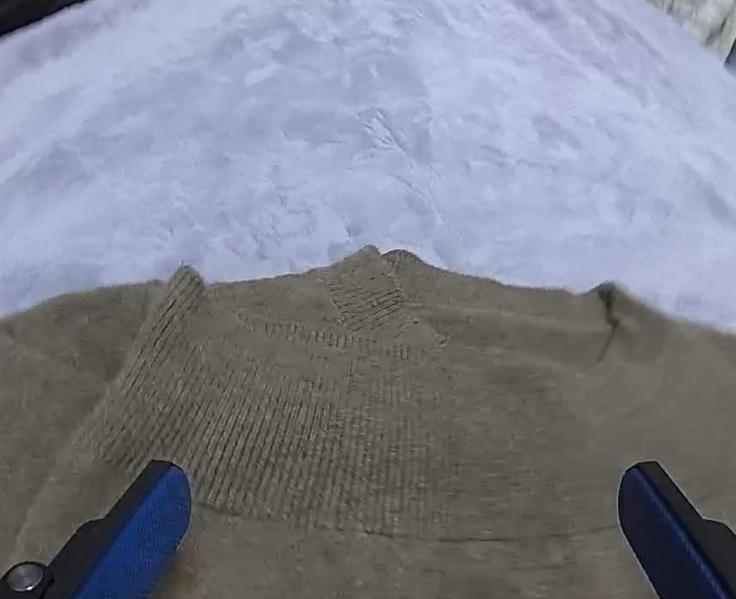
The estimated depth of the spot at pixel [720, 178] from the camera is thirty-nine centimetres.
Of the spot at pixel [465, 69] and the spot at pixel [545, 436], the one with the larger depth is the spot at pixel [465, 69].
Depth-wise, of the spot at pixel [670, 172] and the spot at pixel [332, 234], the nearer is the spot at pixel [332, 234].
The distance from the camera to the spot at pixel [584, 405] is twenty-two centimetres.
